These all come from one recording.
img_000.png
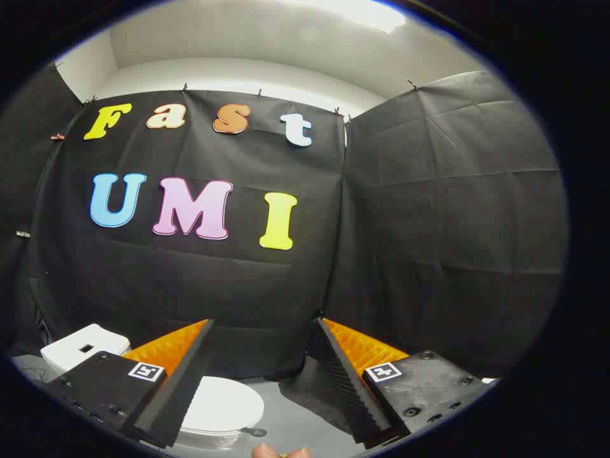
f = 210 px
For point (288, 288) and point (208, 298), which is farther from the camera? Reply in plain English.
I think point (288, 288).

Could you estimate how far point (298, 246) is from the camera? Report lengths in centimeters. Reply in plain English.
Its depth is about 103.0 centimeters.

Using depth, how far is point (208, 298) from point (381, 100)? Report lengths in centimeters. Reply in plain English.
My estimate is 247.0 centimeters.

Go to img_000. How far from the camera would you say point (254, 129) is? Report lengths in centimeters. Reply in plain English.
102.5 centimeters or so.

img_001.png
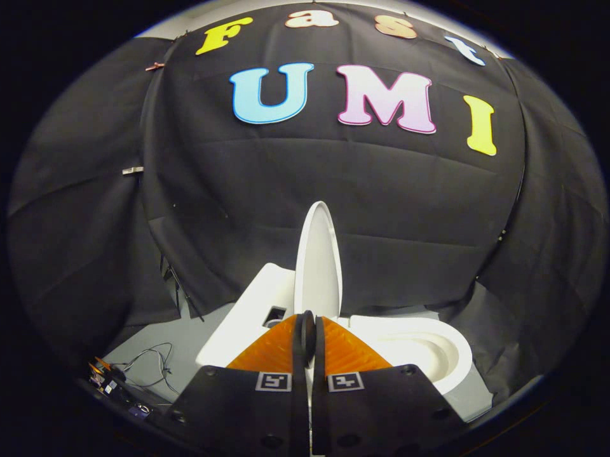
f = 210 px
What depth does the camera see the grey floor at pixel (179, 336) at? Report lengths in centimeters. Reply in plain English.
I'd say 81.8 centimeters.

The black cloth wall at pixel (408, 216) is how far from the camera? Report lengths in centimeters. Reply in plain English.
It's roughly 72.2 centimeters from the lens.

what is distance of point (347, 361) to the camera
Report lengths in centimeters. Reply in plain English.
7.9 centimeters.

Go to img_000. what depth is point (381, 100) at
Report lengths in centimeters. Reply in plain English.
Roughly 170.1 centimeters from the viewpoint.

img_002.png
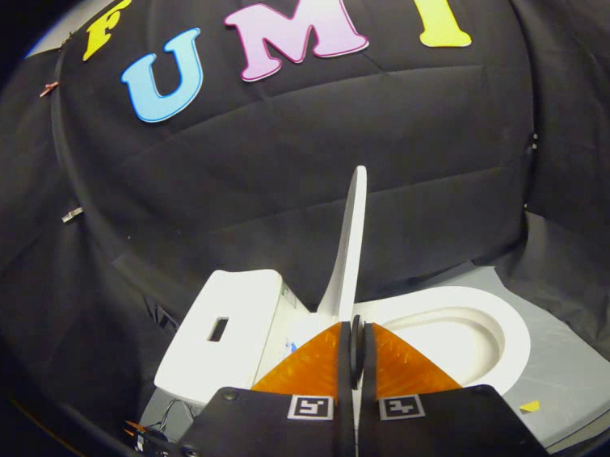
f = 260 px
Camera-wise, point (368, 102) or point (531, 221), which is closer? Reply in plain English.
Point (368, 102), by the look of it.

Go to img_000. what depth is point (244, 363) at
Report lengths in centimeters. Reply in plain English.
Roughly 84.1 centimeters.

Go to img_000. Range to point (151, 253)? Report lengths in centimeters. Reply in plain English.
About 73.7 centimeters.

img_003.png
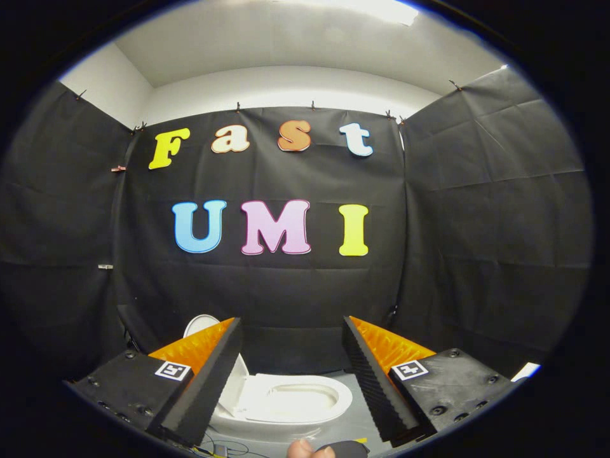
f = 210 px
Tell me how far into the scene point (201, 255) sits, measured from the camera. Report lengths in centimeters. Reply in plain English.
Around 100.9 centimeters.

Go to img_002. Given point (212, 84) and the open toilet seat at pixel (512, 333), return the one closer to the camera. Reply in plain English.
Going with the open toilet seat at pixel (512, 333).

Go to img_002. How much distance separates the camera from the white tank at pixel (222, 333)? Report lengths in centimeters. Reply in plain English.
Its depth is about 44.2 centimeters.

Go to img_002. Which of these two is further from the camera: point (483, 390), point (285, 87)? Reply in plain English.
The more distant is point (285, 87).

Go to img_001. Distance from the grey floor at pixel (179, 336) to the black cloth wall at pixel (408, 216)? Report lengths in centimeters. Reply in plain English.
Straight line: 128.9 centimeters.

